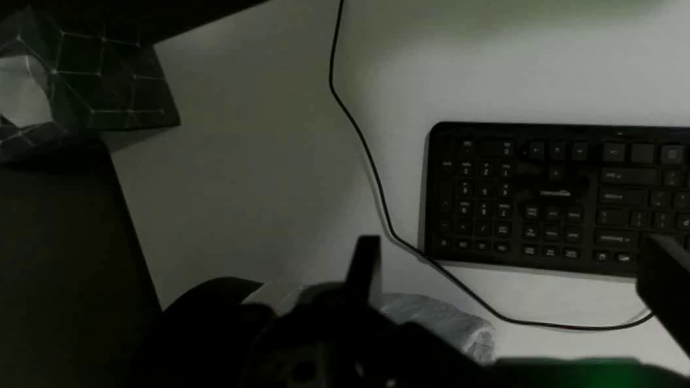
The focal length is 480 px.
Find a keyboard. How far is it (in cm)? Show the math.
Position in the image: (551, 194)
Edge pixels: (627, 276), (632, 126)
Span in pixels = sqrt((632 - 627)^2 + (276 - 126)^2) = 150 px
True span: about 13.8 cm
Depth = focal length * true span / span in pixels = 480 * 13.8 / 150 = 44.2 cm
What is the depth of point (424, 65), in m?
0.480
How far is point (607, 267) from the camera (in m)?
0.452
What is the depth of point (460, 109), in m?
0.478
